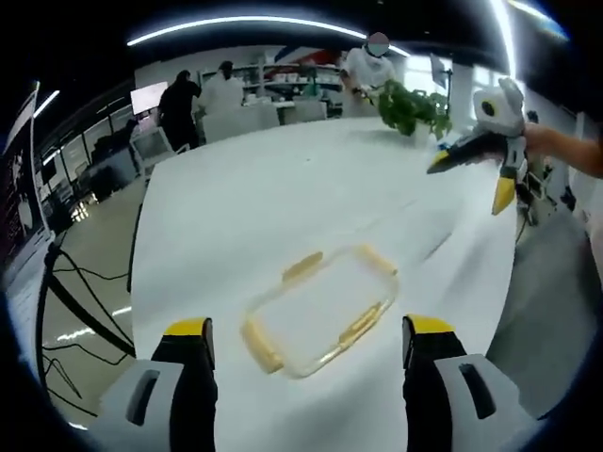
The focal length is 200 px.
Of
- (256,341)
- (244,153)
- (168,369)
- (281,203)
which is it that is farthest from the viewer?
(244,153)

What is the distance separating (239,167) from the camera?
0.577 meters

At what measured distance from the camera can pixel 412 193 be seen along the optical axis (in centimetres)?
42.5

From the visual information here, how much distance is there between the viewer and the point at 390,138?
840 millimetres

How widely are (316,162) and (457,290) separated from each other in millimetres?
491

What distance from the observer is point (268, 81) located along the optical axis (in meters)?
3.741

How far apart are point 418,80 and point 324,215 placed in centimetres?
551.3

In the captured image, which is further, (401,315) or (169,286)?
(169,286)

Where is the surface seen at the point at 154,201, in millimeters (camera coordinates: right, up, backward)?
(-448, 73, -455)

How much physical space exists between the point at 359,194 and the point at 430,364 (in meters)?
0.394

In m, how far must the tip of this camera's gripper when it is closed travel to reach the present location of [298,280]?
0.134

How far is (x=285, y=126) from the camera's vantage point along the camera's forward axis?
105.9 centimetres

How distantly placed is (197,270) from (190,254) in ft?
0.144

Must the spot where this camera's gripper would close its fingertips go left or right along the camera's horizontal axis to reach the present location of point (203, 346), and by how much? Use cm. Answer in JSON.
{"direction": "left", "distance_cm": 4.6}

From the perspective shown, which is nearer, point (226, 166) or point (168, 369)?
point (168, 369)

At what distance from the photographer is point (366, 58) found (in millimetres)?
1141

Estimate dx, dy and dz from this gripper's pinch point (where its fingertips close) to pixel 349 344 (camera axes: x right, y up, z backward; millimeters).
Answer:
(46, -72, -54)

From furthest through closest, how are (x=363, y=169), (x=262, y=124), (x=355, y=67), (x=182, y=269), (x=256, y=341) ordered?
(x=355, y=67) > (x=262, y=124) > (x=363, y=169) > (x=182, y=269) > (x=256, y=341)

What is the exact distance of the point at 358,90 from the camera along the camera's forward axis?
4.403ft

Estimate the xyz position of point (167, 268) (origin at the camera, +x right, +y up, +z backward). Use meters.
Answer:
(-0.234, -0.072, -0.268)

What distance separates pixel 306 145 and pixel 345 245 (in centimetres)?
53.3

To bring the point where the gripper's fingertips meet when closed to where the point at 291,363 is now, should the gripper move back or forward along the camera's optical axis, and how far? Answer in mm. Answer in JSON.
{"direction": "forward", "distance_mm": 47}

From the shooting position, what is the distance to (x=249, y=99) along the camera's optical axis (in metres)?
3.823

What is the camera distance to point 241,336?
194 mm

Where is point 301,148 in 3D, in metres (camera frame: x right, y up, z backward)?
(-0.021, 0.283, -0.693)

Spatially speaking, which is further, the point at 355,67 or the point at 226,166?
the point at 355,67

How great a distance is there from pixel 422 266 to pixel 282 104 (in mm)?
3015
